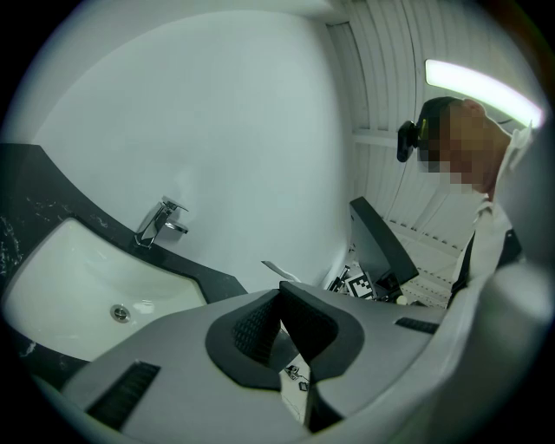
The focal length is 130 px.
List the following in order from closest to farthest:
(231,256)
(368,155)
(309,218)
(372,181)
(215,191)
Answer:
(215,191)
(231,256)
(309,218)
(368,155)
(372,181)

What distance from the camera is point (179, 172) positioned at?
14.28 inches

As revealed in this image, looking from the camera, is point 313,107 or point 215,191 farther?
point 313,107

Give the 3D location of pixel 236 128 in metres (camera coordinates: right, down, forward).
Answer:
(-0.164, -0.361, 0.439)

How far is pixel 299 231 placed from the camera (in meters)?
1.075

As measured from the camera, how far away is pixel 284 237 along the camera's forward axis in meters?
0.940

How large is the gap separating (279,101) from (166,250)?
2.694 feet

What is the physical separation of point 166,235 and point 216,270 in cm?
28.8

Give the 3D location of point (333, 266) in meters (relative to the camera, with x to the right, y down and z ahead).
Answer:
(1.302, 1.086, 2.857)

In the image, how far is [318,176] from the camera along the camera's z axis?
3.287ft

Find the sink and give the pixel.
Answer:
(78, 286)

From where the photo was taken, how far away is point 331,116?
2.838 ft

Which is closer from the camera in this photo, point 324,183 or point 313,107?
point 313,107

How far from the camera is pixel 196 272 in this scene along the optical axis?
0.431m

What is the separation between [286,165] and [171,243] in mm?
671

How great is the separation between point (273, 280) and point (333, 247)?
149.9 centimetres

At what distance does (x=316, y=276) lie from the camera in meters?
2.043

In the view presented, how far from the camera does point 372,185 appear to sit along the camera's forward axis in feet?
6.107
